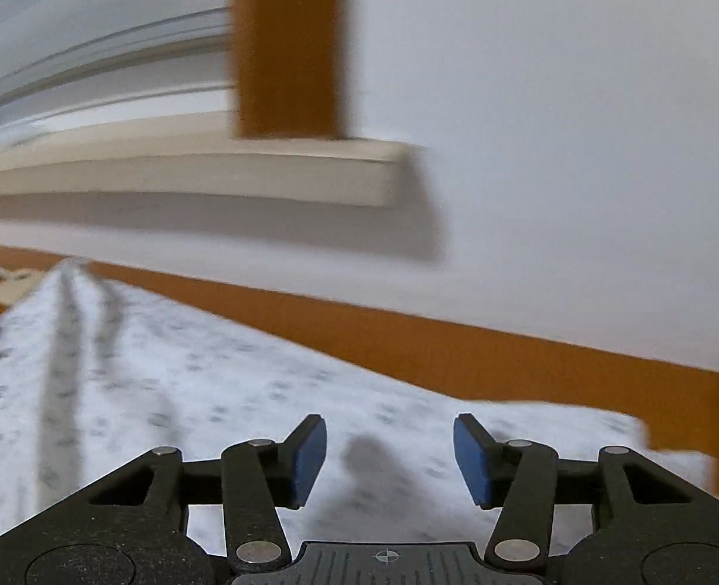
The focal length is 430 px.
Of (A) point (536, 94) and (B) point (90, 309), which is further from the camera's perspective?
(B) point (90, 309)

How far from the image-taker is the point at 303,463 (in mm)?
104

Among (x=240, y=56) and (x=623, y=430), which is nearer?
(x=623, y=430)

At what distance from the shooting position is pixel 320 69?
207 mm

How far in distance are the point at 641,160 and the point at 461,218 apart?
0.108 meters

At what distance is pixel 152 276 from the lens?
12.77 inches

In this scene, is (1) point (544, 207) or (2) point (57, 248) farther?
(2) point (57, 248)

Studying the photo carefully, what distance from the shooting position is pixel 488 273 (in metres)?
0.254

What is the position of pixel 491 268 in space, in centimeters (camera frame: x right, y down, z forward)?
(7.7, -1.4, 25.2)

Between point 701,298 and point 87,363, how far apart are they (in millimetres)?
369

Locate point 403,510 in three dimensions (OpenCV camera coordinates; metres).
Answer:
(0.015, 0.080, 0.151)

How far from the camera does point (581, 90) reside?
0.189 m

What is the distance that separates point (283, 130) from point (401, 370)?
0.145m

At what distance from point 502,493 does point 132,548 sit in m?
0.079

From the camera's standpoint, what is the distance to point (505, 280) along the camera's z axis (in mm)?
252

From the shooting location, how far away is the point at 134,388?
0.697 feet

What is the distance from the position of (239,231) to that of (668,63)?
0.280 meters

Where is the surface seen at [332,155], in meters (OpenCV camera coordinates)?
(-0.013, -0.065, 0.206)

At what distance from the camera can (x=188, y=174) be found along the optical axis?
237 mm

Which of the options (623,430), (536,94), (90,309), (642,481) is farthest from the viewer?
(90,309)

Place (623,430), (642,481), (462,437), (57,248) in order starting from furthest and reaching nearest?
(57,248) → (623,430) → (462,437) → (642,481)

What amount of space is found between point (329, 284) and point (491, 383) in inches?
4.90

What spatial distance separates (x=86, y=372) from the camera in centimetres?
22.0
